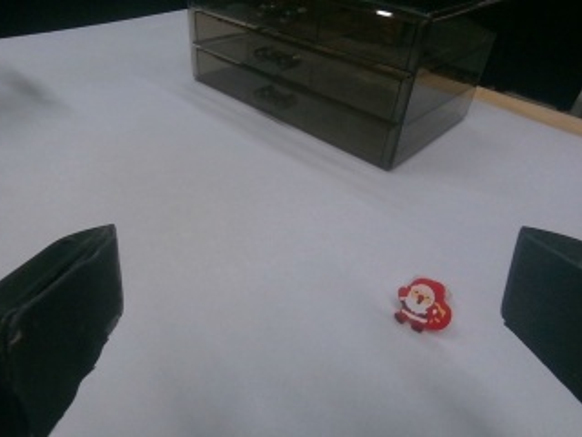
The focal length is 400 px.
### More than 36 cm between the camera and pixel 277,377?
Nope

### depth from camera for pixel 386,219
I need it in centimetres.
25.0 cm

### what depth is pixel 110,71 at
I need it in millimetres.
407 mm

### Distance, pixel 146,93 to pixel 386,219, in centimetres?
26.1 cm

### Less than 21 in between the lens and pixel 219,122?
Yep

